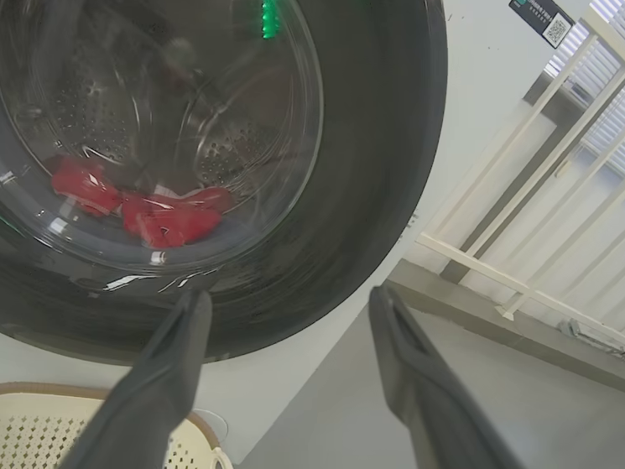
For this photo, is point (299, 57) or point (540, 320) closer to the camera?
Point (299, 57)
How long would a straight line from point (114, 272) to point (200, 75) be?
Approx. 8 inches
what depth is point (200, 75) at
Approx. 15 inches
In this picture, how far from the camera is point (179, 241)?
Approx. 16 inches
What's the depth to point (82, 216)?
Approx. 16 inches
